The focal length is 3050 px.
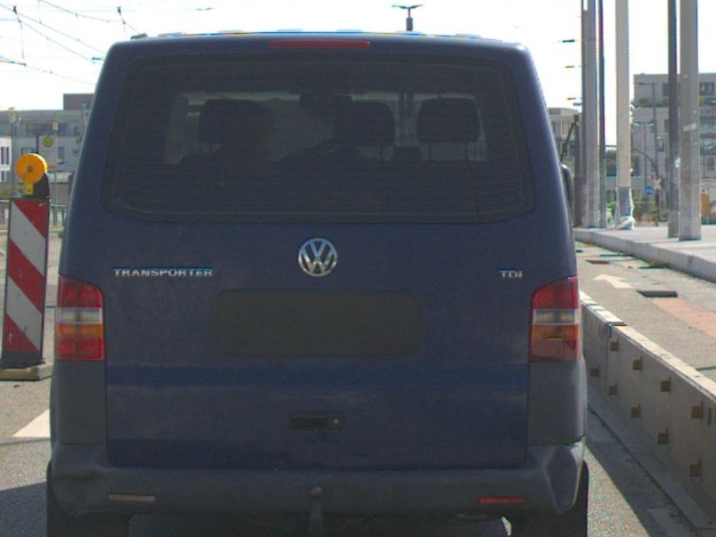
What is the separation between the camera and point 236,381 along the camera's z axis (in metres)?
9.86

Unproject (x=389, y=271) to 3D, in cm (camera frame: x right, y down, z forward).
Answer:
(10, 1, 985)

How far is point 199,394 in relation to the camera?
32.3 ft

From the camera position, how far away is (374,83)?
9962mm

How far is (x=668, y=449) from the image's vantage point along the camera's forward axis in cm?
1561

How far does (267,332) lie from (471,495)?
85cm

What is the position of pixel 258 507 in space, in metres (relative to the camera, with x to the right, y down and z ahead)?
(-0.32, 0.76, 9.75)

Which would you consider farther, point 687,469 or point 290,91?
point 687,469

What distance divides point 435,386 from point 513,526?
511 millimetres

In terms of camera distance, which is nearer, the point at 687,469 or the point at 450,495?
the point at 450,495

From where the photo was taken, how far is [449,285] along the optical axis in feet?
32.3

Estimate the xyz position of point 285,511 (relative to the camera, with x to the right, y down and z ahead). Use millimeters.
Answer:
(-230, 768, 9746)

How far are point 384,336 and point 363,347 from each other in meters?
0.07

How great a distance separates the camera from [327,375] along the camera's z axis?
982cm

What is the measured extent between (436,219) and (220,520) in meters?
1.19

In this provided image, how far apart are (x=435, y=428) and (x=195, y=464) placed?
0.78 metres

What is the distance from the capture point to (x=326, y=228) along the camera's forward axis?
388 inches

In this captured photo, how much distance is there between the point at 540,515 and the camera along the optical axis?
9782mm

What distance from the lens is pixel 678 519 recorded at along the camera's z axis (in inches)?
505

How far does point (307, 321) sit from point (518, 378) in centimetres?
71

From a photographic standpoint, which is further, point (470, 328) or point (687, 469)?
point (687, 469)
